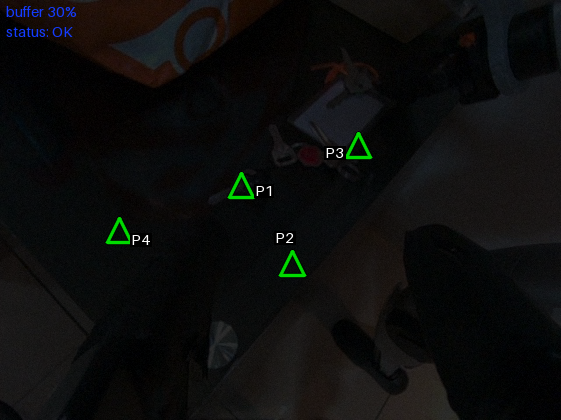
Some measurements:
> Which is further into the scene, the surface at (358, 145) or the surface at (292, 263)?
The surface at (358, 145).
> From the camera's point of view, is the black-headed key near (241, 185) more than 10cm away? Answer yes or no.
Yes.
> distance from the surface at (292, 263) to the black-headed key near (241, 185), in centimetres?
7.2cm.
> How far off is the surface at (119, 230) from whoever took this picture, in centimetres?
26.1cm.
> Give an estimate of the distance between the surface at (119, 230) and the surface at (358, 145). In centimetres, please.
21.2cm.
